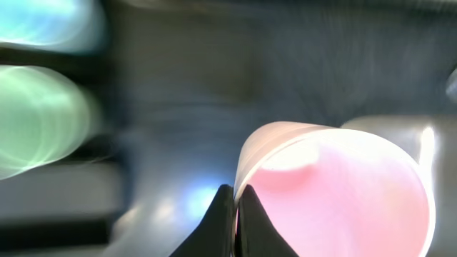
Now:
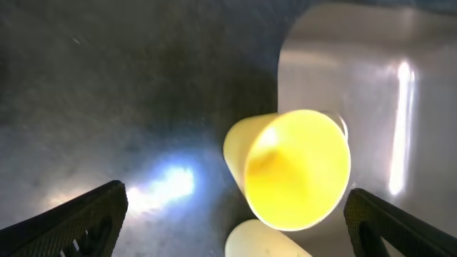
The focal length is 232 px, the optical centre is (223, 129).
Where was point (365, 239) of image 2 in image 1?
on the gripper
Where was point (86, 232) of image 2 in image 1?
on the gripper
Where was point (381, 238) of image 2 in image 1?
on the gripper
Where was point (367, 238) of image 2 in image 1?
on the gripper
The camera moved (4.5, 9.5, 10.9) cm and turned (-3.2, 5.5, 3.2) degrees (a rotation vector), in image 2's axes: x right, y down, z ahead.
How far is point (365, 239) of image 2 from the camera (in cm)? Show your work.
Same point in image 1: it moves with the camera, so can't triangulate
Depth by eye ≈ 8.4 cm
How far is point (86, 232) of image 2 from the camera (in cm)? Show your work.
Same point in image 1: it moves with the camera, so can't triangulate
Depth by eye ≈ 7.3 cm
